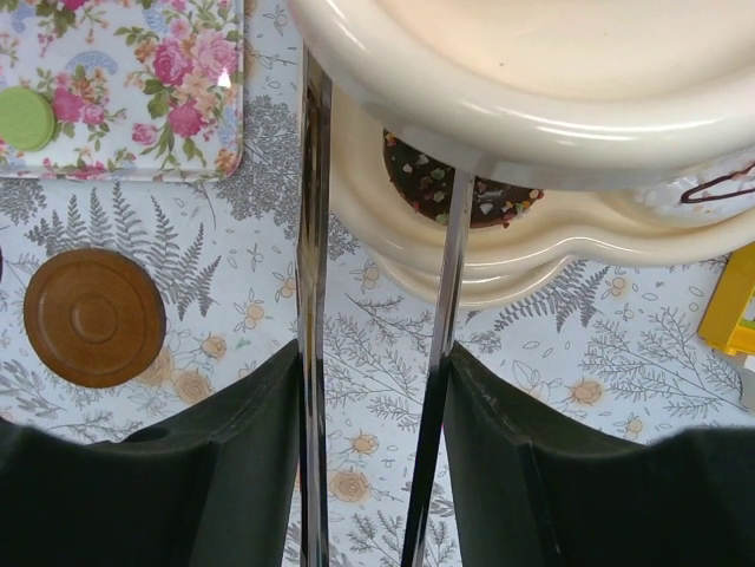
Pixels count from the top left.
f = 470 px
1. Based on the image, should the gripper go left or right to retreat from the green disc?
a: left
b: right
b
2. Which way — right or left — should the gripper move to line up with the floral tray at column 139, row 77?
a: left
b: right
a
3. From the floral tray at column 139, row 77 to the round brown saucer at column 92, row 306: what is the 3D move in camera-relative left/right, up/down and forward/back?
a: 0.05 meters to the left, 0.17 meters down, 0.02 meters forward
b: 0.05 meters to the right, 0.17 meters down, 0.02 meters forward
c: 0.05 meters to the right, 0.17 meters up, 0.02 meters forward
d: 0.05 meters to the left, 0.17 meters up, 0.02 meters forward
a
